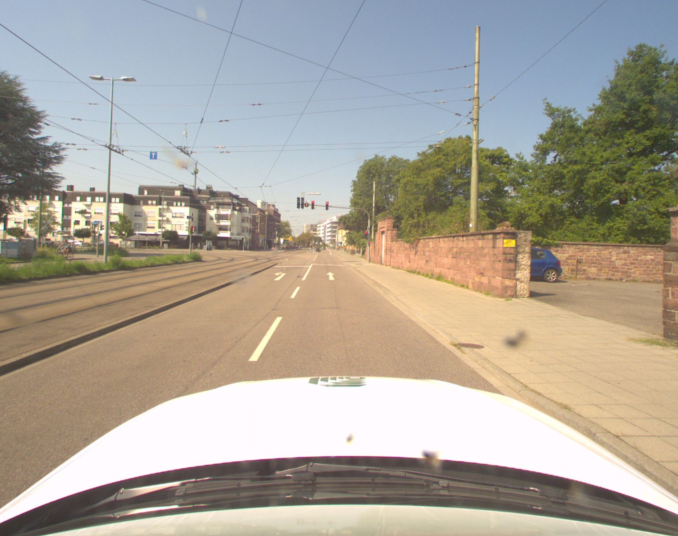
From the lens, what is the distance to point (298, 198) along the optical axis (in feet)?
109

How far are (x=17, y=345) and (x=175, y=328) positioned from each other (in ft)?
7.30

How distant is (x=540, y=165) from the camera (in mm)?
28935

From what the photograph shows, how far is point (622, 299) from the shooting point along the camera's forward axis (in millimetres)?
10778

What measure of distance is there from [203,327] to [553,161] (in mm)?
36921

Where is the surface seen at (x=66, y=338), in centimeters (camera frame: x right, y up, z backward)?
(-434, -110, -553)

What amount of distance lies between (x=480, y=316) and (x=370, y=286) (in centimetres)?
627

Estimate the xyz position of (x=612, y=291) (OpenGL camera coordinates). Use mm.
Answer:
(9919, -830, -12846)

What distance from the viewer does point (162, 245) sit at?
251ft

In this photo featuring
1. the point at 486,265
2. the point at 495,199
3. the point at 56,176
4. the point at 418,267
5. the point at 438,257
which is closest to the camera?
the point at 486,265

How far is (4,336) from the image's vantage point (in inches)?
218

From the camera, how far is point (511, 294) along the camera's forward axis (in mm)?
10003

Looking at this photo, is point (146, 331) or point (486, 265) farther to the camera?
point (486, 265)

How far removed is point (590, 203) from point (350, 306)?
25108 mm

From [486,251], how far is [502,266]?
997 mm

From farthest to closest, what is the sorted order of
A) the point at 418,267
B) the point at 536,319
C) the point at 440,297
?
1. the point at 418,267
2. the point at 440,297
3. the point at 536,319

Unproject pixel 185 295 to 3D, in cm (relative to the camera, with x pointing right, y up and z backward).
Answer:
(-467, -80, -1051)

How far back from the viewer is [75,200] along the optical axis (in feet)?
254

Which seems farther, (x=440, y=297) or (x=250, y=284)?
(x=250, y=284)

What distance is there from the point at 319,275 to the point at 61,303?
11752mm

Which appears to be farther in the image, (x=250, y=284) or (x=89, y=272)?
(x=89, y=272)

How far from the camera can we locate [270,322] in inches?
283

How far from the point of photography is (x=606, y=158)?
24.1m
